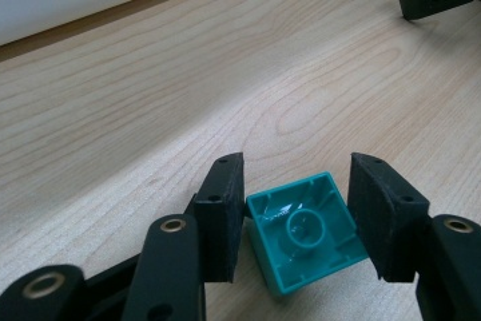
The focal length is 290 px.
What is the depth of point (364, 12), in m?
0.19
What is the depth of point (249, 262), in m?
0.11
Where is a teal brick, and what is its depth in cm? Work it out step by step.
Position in the image: (307, 230)
Endpoints: (283, 186), (320, 277)
Size in pixels = √((320 - 283)² + (277 - 186)²) = 98 px
Actual size ≈ 2.7 cm
Distance = focal length · actual size / size in pixels = 290 · 2.7 / 98 = 8.0 cm
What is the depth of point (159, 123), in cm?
12.9
